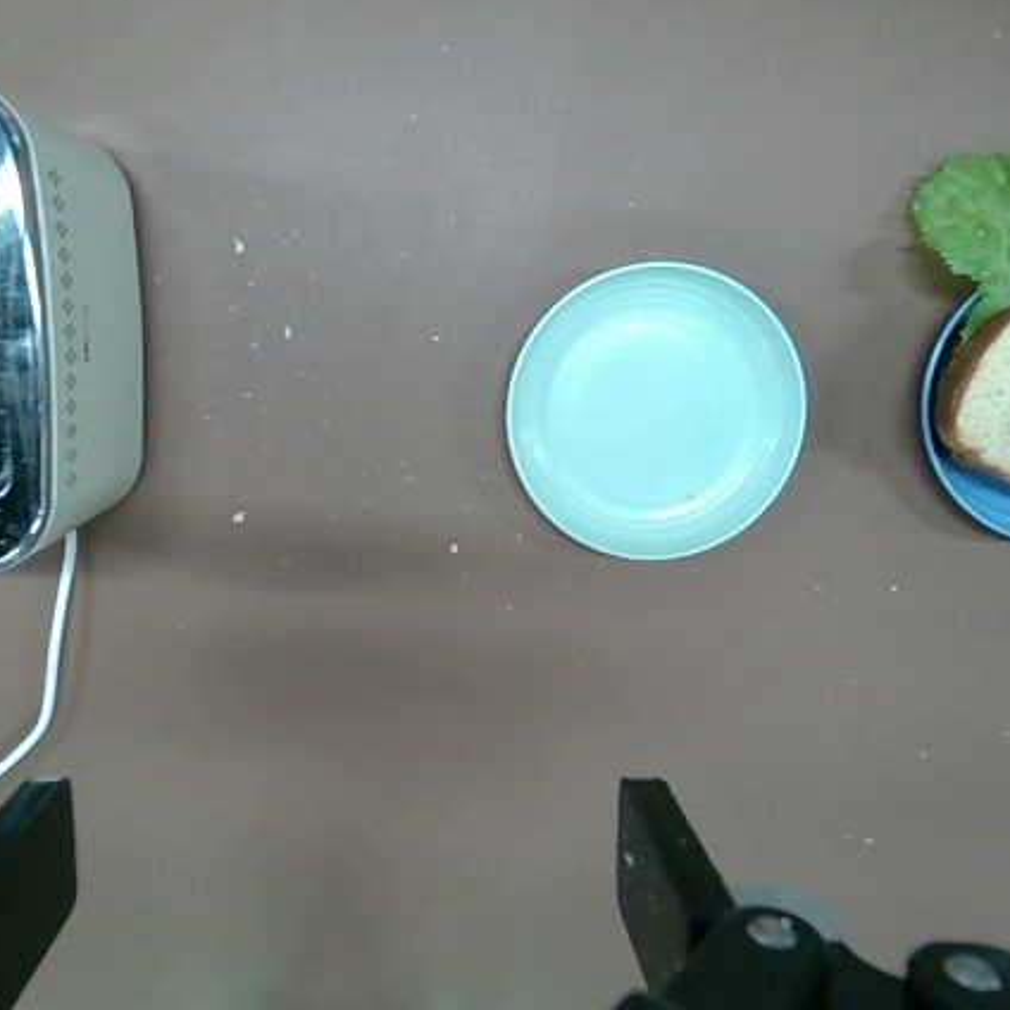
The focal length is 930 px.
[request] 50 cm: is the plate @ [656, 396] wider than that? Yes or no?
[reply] No
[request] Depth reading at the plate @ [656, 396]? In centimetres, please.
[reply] Estimated at 62.7 cm.
